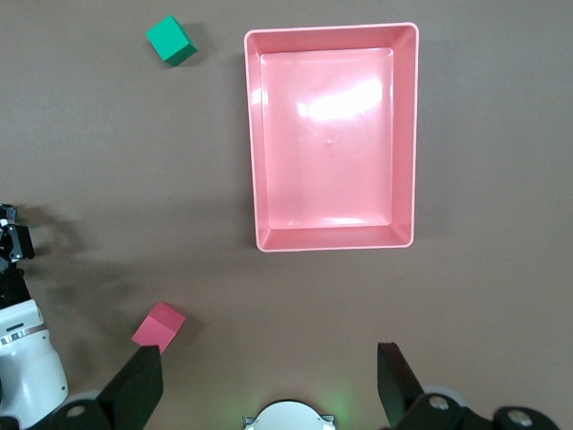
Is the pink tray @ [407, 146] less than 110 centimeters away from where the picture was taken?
yep
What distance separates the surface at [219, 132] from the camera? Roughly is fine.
I'd say 63 centimeters.
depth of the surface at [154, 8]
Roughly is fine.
About 60 centimeters.
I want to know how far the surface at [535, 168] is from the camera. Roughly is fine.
Estimated at 62 centimeters.
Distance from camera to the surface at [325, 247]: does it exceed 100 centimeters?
nope
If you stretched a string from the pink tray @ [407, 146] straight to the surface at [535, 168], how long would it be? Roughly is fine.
26 centimeters or so.
